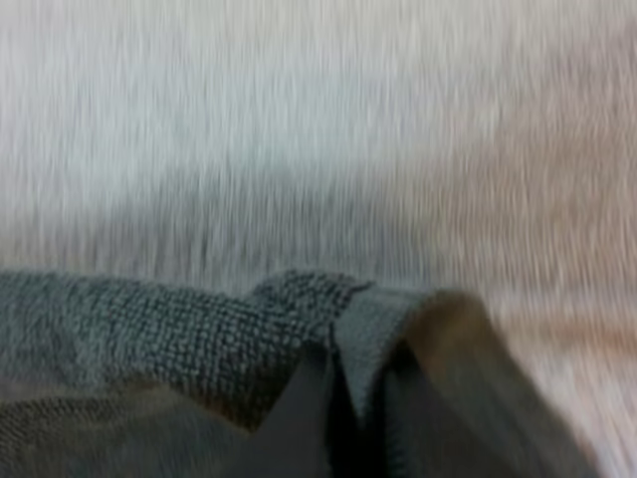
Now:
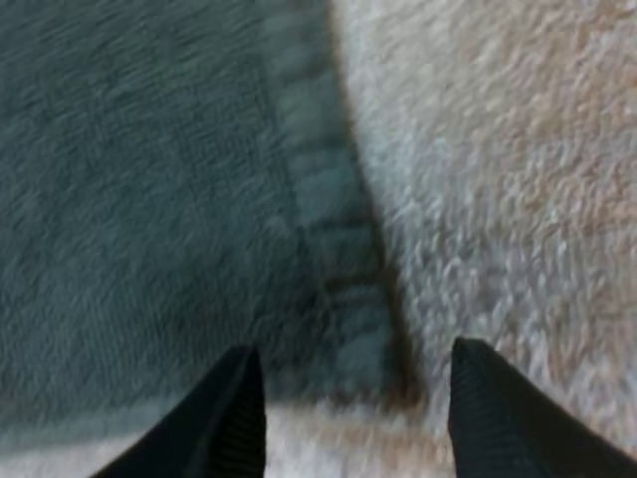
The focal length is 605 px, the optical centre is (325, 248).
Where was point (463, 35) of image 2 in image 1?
out of view
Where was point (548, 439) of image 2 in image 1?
on the gripper
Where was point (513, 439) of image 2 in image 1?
on the gripper
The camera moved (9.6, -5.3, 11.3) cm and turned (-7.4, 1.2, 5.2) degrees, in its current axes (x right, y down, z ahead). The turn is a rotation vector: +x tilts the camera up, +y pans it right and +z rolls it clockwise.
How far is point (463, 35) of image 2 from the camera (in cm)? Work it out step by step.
In image 1: out of view, so can't triangulate
Depth by eye: about 11.3 cm
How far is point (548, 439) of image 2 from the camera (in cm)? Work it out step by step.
In image 1: it moves with the camera, so can't triangulate
Depth by eye: about 9.8 cm
